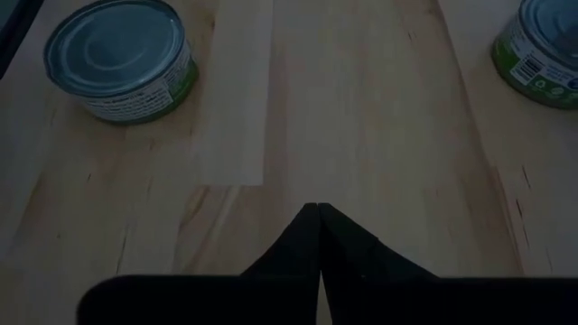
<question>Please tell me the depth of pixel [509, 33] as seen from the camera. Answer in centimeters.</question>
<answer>19.7 centimeters.</answer>
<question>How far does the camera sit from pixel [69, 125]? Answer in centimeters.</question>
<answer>19.3 centimeters.</answer>
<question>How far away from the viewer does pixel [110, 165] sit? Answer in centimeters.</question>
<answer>18.0 centimeters.</answer>
